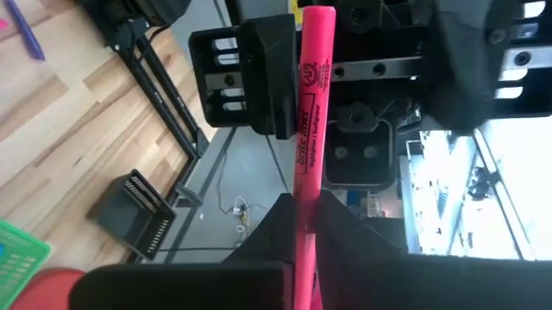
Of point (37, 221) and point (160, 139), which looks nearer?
point (37, 221)

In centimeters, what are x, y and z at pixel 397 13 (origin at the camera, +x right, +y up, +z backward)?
(6.3, 7.3, -14.1)

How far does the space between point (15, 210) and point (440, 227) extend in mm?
4788

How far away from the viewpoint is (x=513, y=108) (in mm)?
145

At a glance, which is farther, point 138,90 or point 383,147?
point 138,90

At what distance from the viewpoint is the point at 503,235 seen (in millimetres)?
3475

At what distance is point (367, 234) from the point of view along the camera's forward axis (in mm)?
70

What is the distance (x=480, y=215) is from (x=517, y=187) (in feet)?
1.938

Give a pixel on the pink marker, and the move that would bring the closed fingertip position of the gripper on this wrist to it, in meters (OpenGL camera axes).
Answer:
(308,129), offset (0.001, 0.027, 0.019)

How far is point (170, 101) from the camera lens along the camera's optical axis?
670 millimetres

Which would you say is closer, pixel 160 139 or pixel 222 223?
pixel 160 139

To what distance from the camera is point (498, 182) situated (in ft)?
11.801

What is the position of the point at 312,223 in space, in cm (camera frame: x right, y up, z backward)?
(1.3, -2.2, -9.3)

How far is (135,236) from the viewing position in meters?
0.566

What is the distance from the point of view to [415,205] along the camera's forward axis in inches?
175.45

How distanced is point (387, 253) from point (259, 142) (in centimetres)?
332.9

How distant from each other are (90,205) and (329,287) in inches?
20.90

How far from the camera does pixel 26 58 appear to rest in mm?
401
